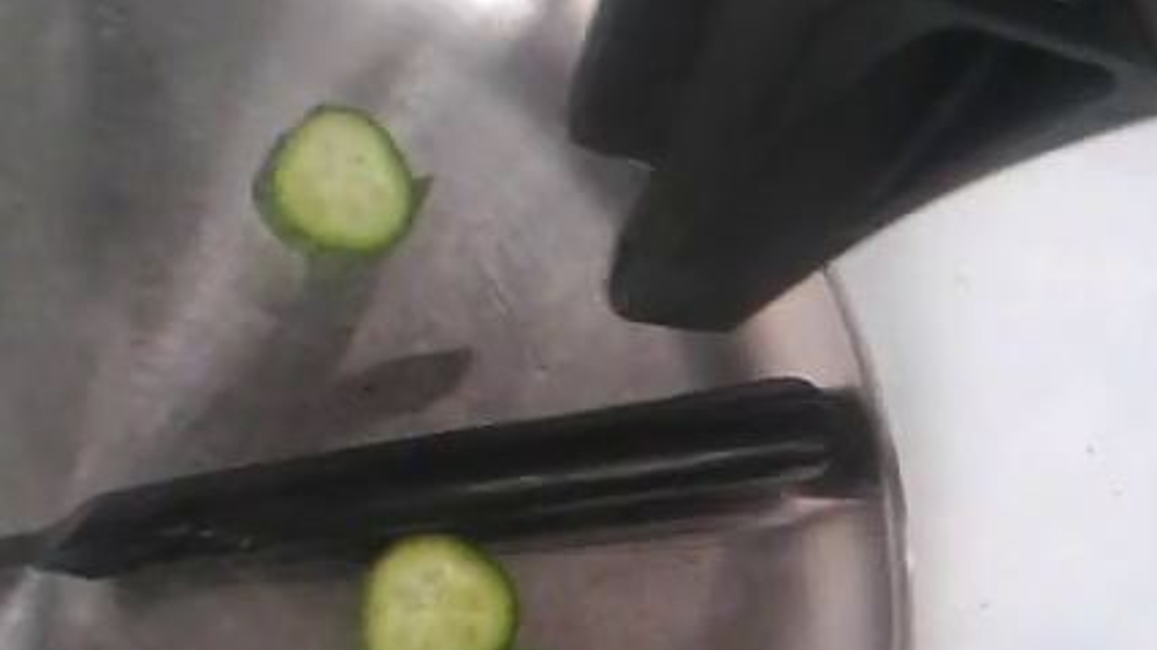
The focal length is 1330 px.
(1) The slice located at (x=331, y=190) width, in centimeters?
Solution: 2.6
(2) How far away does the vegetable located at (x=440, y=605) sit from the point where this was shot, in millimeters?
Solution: 206
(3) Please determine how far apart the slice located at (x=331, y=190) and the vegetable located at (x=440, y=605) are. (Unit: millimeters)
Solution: 72
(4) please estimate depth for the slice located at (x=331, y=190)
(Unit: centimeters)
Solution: 22.1
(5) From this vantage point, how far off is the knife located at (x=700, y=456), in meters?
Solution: 0.226
